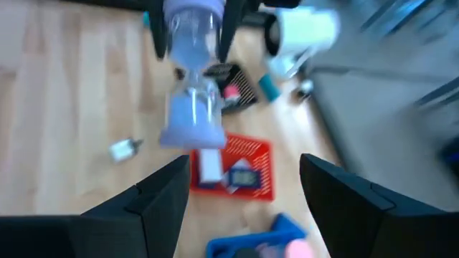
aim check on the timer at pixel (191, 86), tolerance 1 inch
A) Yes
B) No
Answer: B)
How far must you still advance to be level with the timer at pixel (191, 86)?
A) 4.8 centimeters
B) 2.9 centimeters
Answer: A)
